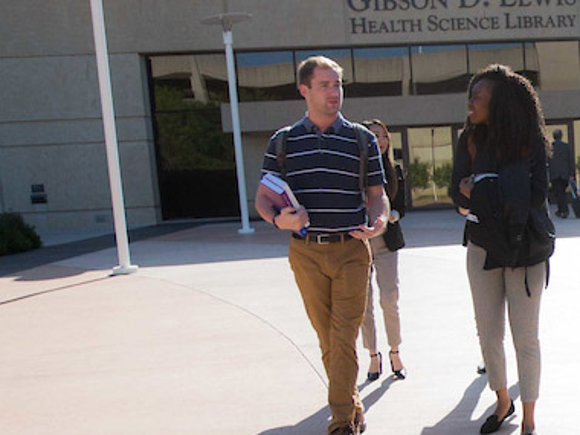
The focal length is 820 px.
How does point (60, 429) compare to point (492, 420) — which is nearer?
point (492, 420)

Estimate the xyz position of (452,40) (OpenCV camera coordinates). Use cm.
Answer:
(363, -402, 1843)

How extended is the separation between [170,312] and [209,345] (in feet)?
5.34

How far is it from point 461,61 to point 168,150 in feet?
22.9

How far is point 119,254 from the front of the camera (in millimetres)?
11515

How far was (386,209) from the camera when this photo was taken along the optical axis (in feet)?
13.4

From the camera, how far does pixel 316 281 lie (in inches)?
156

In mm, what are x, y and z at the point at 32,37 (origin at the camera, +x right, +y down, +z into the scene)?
(-5176, -3874, 20059)

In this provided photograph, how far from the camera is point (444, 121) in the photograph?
18.8 m

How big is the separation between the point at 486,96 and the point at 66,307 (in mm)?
6051

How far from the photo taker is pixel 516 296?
388 cm

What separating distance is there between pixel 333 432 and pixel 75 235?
1564 centimetres

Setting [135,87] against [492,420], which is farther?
[135,87]

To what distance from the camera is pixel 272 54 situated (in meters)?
19.6

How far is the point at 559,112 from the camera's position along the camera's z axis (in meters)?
18.1

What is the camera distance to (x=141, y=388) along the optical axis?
5563 millimetres

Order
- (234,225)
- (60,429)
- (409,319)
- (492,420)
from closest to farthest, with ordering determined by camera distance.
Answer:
(492,420) < (60,429) < (409,319) < (234,225)

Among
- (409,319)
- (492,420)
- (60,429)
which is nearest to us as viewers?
(492,420)

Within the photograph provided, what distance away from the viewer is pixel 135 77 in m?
19.8

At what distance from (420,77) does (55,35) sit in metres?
7.80

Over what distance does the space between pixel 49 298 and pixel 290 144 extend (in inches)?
244

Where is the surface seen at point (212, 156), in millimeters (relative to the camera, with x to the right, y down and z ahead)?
(-1589, -1412, 20338)
